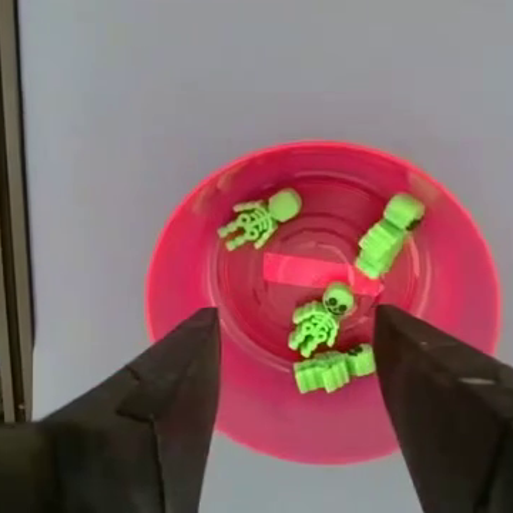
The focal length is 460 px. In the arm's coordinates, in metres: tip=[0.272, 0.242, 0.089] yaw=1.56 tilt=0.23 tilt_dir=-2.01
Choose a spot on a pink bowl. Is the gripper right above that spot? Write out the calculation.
Pink bowl: at (184, 271)
Spot straight below the gripper: (322, 246)
Offset right in the picture ≈ -0.052 m
Offset up in the picture ≈ -0.008 m
Picture right, in the arm's axes = (cos(yaw), sin(yaw)) = (cos(1.56), sin(1.56)) = (0.011, 1.000)
Picture up, in the arm's axes = (-sin(yaw), cos(yaw)) = (-1.000, 0.011)
Move = offset right × picture right + offset up × picture up = -0.052 × (0.011, 1.000) + (-0.008) × (-1.000, 0.011) = (0.007, -0.052) m
Goal = tip + move = (0.272, 0.242) + (0.007, -0.052) = (0.279, 0.190) m
Distance to move = √(0.007² + (-0.052)²) = 0.052 m
Lined up (within 0.02 m)? 0.052 ≥ 0.02, so no
